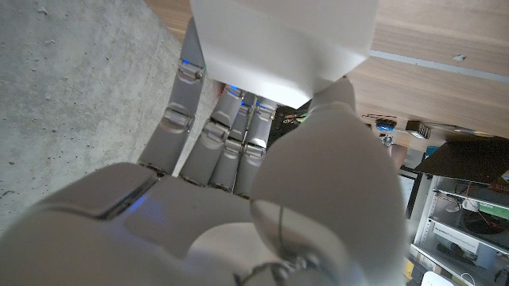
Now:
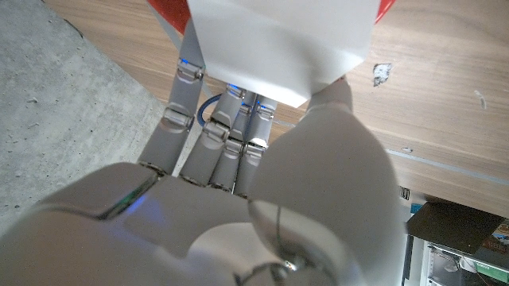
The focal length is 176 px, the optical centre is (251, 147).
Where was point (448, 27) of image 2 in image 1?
out of view
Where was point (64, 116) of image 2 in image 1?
[78, 36]
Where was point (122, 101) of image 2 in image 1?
[133, 27]
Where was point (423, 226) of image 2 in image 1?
[437, 164]
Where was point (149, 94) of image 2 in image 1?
[159, 23]
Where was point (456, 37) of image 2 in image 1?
out of view
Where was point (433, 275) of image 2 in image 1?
[434, 215]
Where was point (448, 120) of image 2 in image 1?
out of view
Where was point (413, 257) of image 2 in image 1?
[416, 200]
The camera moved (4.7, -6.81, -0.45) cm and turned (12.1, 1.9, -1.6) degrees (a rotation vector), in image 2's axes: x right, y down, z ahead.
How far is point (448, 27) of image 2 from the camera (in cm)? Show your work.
Same point in image 1: out of view, so can't triangulate
Depth ≈ 13.6 cm
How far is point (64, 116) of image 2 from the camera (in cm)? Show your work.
Same point in image 1: (78, 36)
Lens distortion: small, but non-square pixels can throw off triangulation
Depth ≈ 34.7 cm
